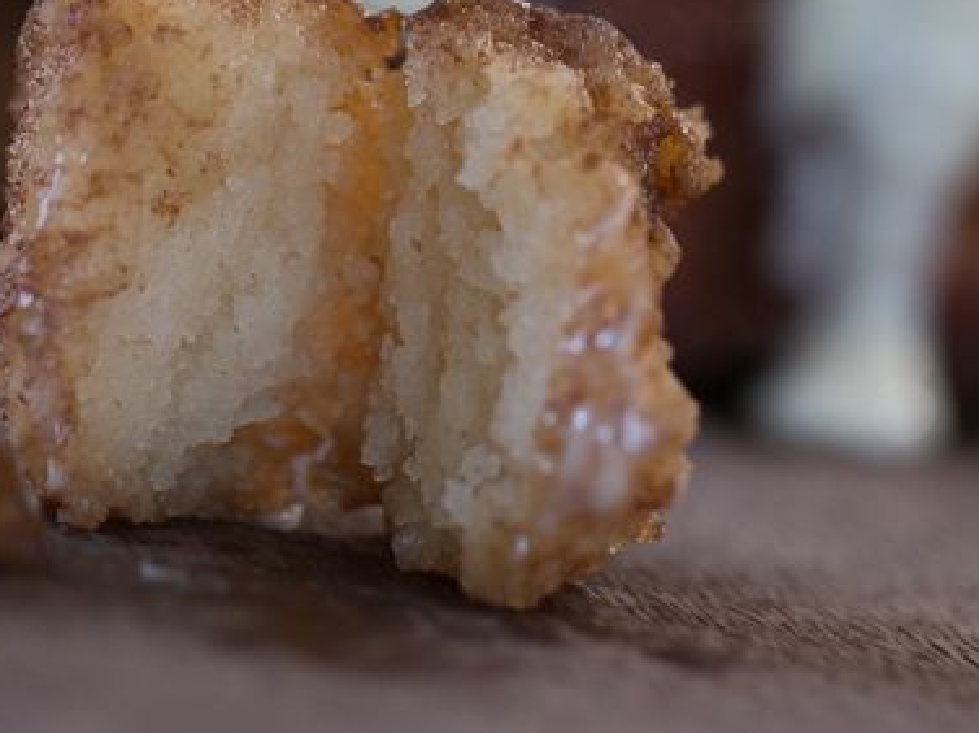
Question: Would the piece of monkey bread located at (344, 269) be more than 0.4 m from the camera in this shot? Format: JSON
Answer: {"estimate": false}

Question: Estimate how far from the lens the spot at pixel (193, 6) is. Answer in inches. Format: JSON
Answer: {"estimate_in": 7.7}

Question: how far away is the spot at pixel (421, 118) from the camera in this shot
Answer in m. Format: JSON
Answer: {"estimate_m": 0.195}

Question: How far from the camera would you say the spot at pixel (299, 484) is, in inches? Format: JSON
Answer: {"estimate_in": 7.8}

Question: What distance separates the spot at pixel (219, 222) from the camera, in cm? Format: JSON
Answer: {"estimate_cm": 19.6}

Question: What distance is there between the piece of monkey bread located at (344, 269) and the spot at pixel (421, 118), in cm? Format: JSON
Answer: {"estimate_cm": 1.0}

